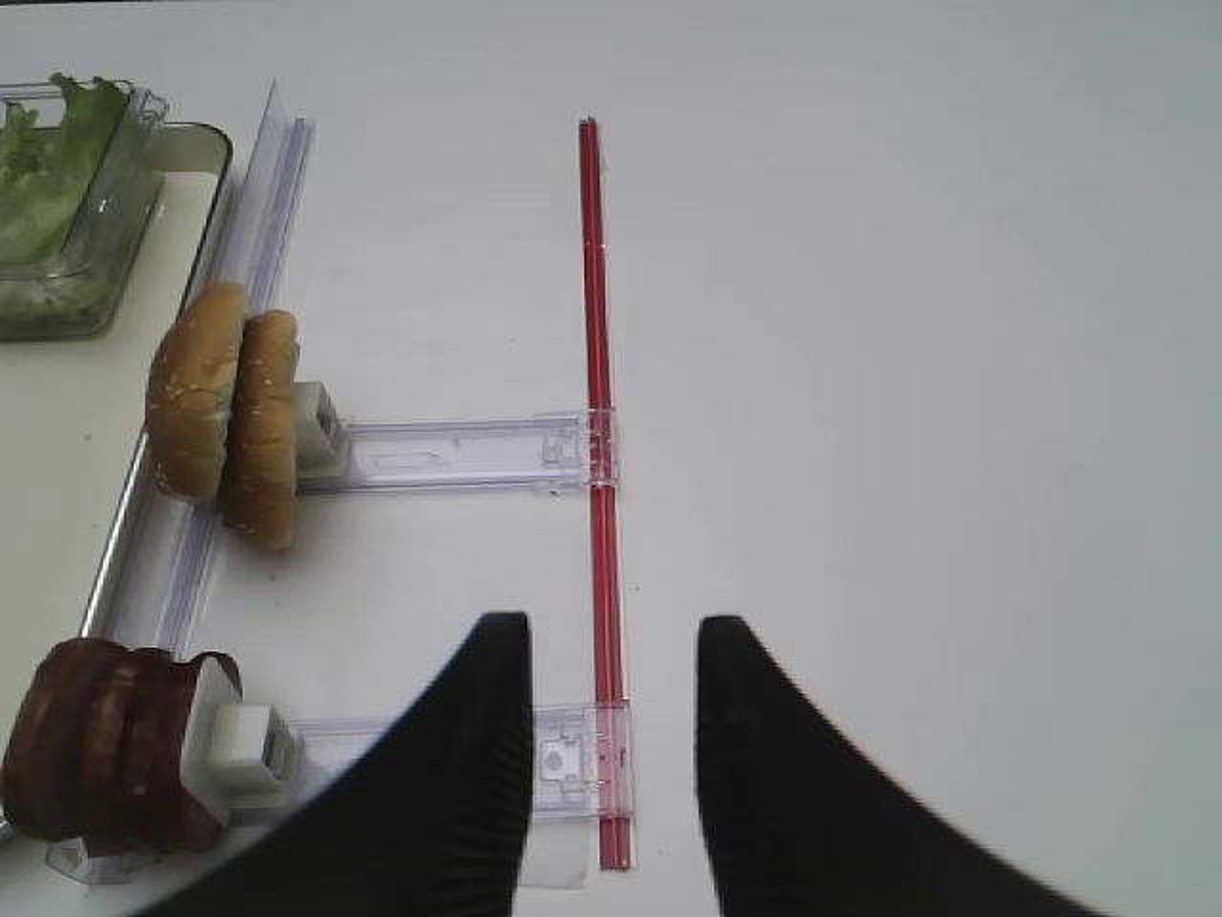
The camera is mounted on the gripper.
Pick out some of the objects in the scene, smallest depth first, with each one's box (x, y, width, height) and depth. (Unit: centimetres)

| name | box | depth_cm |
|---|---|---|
| brown burger patty | [0, 638, 126, 203] | 26.1 |
| brown burger patty | [80, 650, 92, 206] | 27.2 |
| brown burger patty | [151, 653, 86, 199] | 27.6 |
| brown burger patty | [118, 665, 60, 183] | 28.2 |
| white plastic block | [208, 703, 92, 105] | 28.6 |
| red strip | [579, 118, 53, 751] | 31.4 |
| clear plastic dispenser rail | [235, 703, 397, 122] | 32.7 |
| white plastic block | [292, 382, 56, 96] | 37.5 |
| clear plastic dispenser rail | [298, 411, 317, 84] | 40.4 |
| white tray | [0, 124, 231, 619] | 41.4 |
| clear plastic container | [0, 82, 168, 258] | 43.7 |
| green lettuce | [0, 75, 128, 191] | 43.8 |
| clear plastic dispenser rail | [157, 82, 158, 569] | 47.7 |

